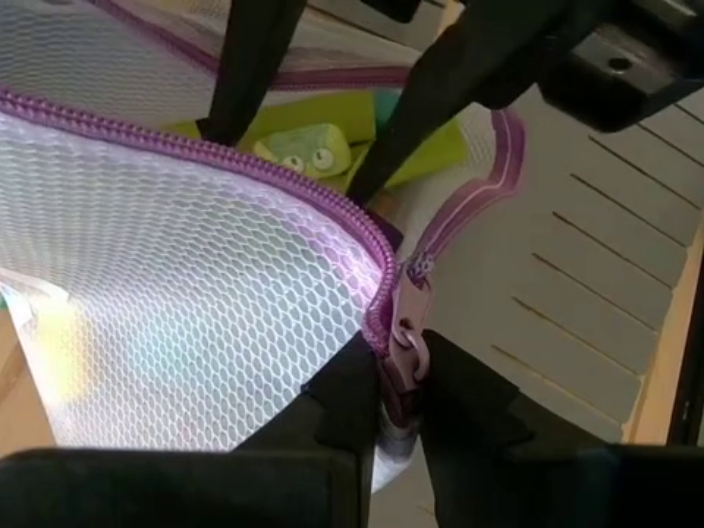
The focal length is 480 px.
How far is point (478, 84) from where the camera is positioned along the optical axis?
12.3 centimetres

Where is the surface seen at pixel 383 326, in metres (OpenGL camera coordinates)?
(0.006, -0.013, -0.098)

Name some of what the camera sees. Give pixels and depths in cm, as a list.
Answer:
- purple-pink zipper (311, 198): 10.9 cm

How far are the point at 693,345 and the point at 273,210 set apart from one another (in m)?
0.317

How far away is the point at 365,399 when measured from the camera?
7.1cm

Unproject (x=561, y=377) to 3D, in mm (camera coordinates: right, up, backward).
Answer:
(125, -68, -285)

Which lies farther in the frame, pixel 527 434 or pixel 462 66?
pixel 462 66

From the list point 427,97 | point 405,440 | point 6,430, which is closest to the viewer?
point 405,440

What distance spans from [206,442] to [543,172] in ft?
0.865

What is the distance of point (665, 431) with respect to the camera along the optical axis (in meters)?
0.293

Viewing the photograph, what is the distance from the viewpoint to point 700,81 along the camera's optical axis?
5.02 inches

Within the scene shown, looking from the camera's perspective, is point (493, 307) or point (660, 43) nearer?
point (660, 43)

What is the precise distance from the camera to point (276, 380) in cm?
13.2

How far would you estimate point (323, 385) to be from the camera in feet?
0.247

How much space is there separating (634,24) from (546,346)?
203 millimetres

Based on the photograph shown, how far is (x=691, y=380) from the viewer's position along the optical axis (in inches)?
11.95

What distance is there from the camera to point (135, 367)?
15.4 centimetres

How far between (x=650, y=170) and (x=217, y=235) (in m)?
0.324
